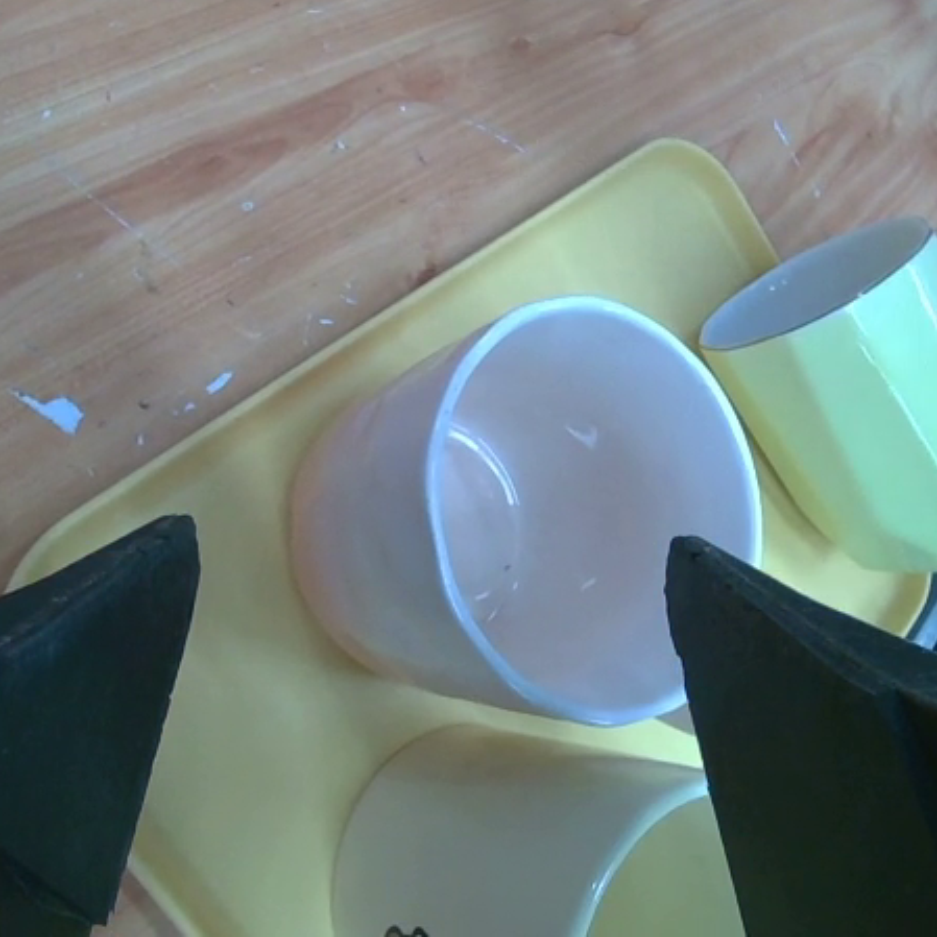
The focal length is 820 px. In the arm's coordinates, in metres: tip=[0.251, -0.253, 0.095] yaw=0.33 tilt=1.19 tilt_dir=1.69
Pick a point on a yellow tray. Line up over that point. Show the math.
Yellow tray: pixel (278, 729)
Where the gripper would land: (417, 547)
Gap right in the picture ≈ 0.000 m
Gap up in the picture ≈ -0.039 m
Picture right, in the arm's axes = (cos(yaw), sin(yaw)) = (cos(0.33), sin(0.33)) = (0.946, 0.324)
Picture up, in the arm's axes = (-sin(yaw), cos(yaw)) = (-0.324, 0.946)
Move = gap right × picture right + gap up × picture up = 0.000 × (0.946, 0.324) + (-0.039) × (-0.324, 0.946) = (0.013, -0.037) m
Goal = tip + move = (0.251, -0.253) + (0.013, -0.037) = (0.264, -0.290) m
Length of the move = √(0.013² + (-0.037)²) = 0.039 m
Lined up already (within 0.02 m)? 0.039 ≥ 0.02, so no
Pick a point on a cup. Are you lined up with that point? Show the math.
Cup: pixel (852, 362)
Where the gripper would land: (417, 547)
Gap right in the picture ≈ 0.157 m
Gap up in the picture ≈ 0.072 m
Picture right, in the arm's axes = (cos(yaw), sin(yaw)) = (cos(0.33), sin(0.33)) = (0.946, 0.324)
Picture up, in the arm's axes = (-sin(yaw), cos(yaw)) = (-0.324, 0.946)
Move = gap right × picture right + gap up × picture up = 0.157 × (0.946, 0.324) + 0.072 × (-0.324, 0.946) = (0.125, 0.119) m
Goal = tip + move = (0.251, -0.253) + (0.125, 0.119) = (0.376, -0.134) m
Length of the move = √(0.125² + 0.119²) = 0.173 m
Lined up (within 0.02 m)? 0.173 ≥ 0.02, so no
